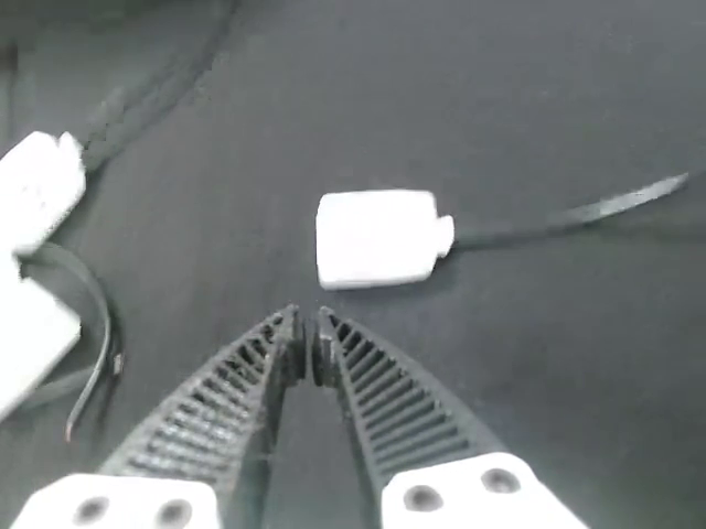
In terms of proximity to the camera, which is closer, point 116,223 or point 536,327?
point 536,327

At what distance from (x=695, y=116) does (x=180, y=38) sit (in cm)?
29.4

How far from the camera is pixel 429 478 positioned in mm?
77

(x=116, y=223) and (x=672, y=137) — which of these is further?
(x=116, y=223)

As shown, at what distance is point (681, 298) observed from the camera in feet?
0.61

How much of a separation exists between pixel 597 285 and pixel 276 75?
0.20 metres

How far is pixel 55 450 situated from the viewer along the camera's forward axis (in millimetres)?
207

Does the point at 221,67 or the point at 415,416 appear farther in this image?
the point at 221,67

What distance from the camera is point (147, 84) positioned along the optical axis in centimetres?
31.1

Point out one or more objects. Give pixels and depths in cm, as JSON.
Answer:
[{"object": "white plug block", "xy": [381, 238], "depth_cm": 20.1}]

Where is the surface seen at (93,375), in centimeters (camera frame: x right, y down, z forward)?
(-11.1, 5.2, 22.0)

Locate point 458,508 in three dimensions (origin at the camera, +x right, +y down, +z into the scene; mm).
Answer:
(16, 37, 73)

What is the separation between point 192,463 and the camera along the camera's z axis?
0.08 metres

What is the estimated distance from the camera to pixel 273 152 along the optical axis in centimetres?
26.2

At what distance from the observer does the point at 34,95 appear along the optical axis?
13.00 inches

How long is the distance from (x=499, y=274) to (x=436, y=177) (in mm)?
57

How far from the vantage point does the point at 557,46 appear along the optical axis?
25.7cm

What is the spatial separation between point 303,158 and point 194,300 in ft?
0.29
